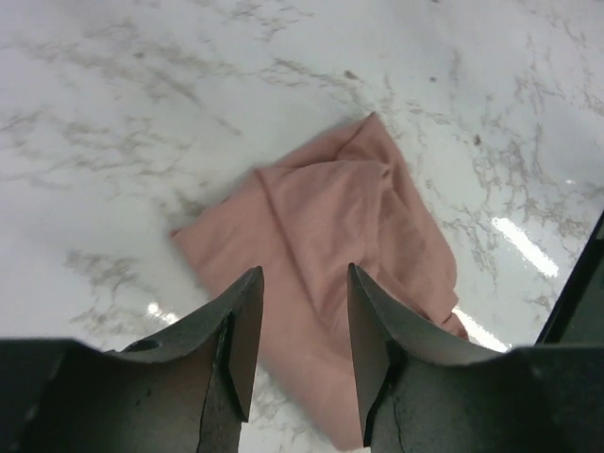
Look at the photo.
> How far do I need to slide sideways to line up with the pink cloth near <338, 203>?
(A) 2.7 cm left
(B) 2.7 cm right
(B)
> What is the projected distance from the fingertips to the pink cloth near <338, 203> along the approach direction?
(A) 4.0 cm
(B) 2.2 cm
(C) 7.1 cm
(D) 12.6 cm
(D)
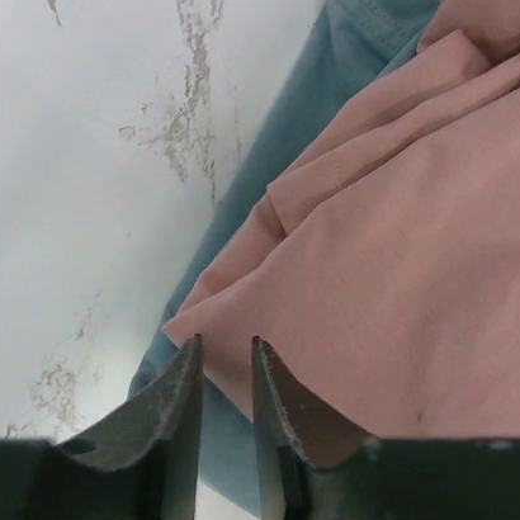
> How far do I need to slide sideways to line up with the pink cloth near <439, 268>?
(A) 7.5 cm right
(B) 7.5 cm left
(A)
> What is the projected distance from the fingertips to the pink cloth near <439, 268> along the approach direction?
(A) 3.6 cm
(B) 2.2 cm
(A)
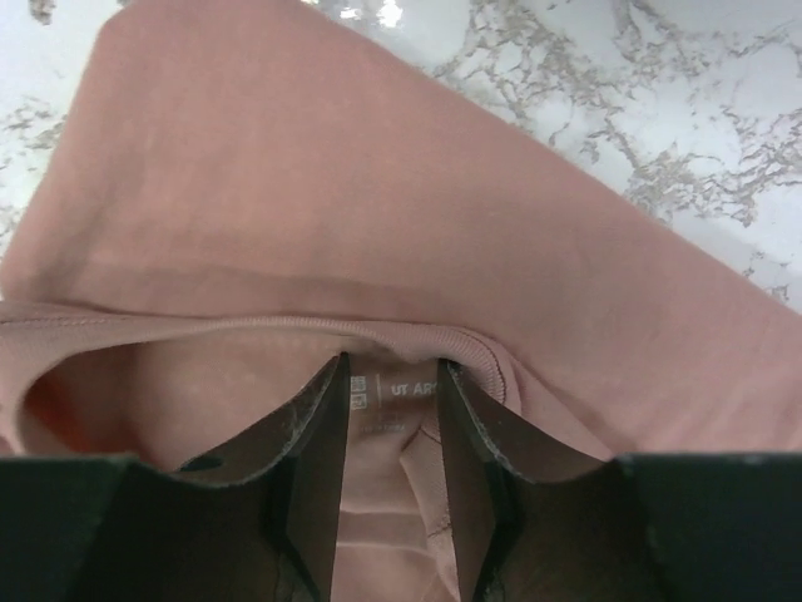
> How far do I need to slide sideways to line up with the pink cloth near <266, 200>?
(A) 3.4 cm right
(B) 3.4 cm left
(B)
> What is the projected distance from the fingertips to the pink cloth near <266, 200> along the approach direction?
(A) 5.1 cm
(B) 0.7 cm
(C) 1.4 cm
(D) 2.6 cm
(D)
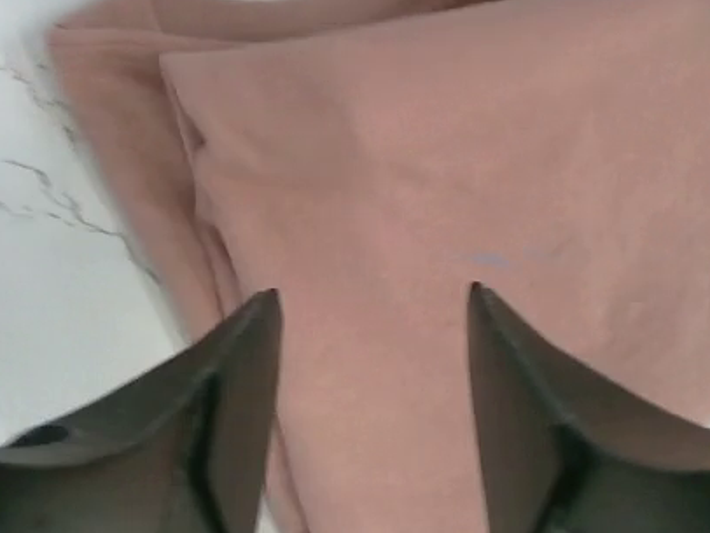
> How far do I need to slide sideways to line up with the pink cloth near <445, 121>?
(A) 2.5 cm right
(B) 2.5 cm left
(A)
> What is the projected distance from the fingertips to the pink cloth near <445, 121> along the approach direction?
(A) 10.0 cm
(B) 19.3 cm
(A)
